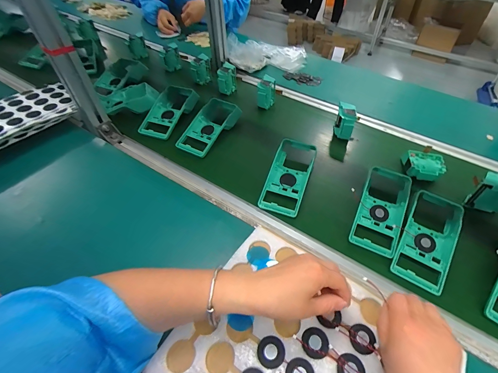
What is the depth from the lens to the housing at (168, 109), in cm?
70.9
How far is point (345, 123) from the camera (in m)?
0.661
